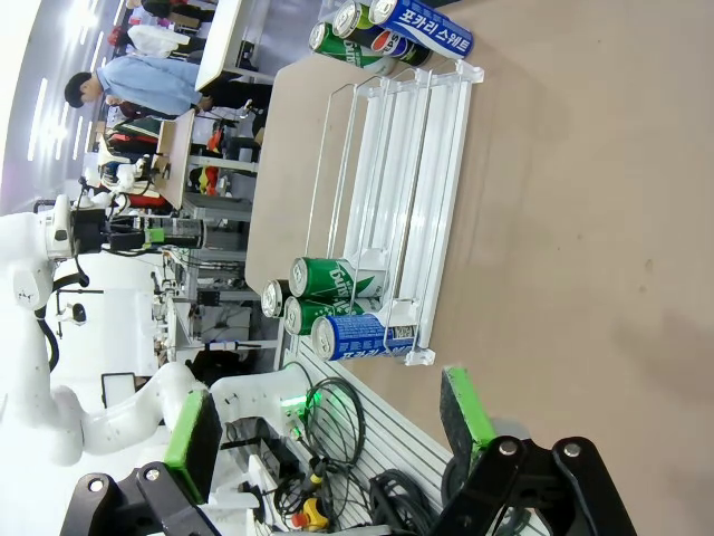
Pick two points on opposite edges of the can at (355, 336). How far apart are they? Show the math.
Actual size: about 13.1 cm
Edges: (311, 339), (415, 333)
Size in pixels = sqrt((415 - 311)^2 + (339 - 333)^2) = 104 px
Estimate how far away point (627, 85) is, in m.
0.30
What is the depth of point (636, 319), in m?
0.30
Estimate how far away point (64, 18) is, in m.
3.55
